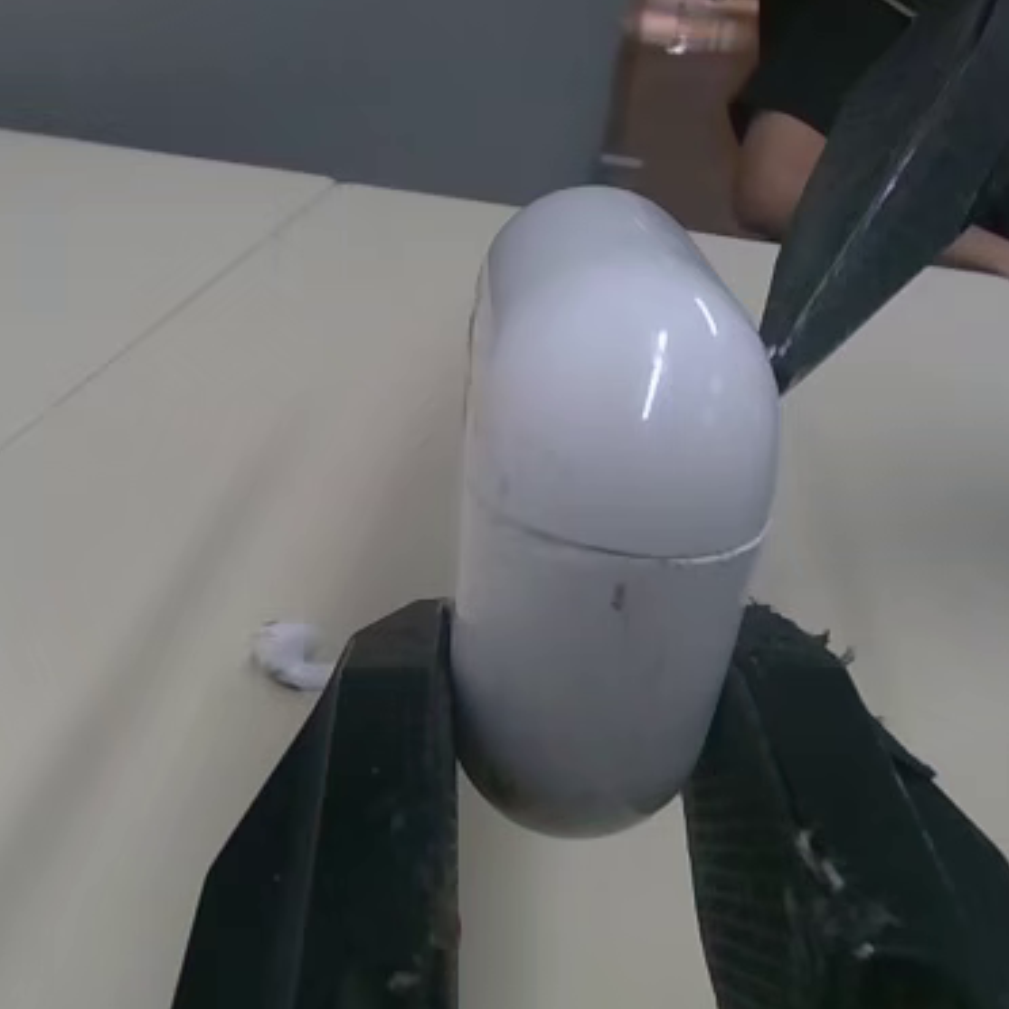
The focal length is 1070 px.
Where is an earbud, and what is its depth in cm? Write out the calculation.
Location: (291, 655)
Endpoints: (291, 622), (291, 690)
Size in pixels = 690 - 622 = 68 px
Actual size ≈ 1.8 cm
Distance = focal length × actual size / size in pixels = 1070 × 1.8 / 68 = 28.3 cm
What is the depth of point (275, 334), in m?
0.441
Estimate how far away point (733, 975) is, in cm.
7.2
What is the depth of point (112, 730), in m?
0.249
